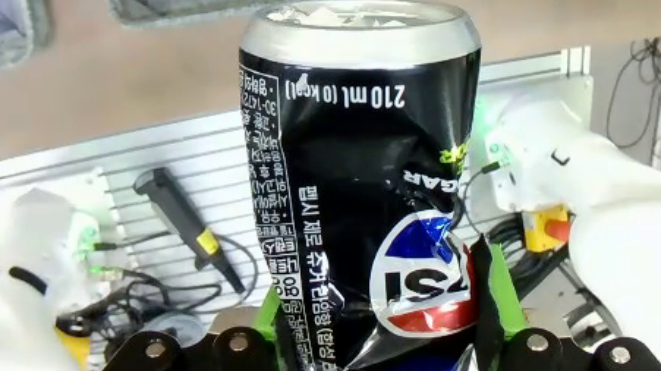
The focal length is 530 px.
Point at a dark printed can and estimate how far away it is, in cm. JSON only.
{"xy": [361, 87], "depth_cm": 9.6}
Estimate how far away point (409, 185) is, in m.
0.103
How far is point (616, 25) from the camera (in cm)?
67.8
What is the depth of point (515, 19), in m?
0.638
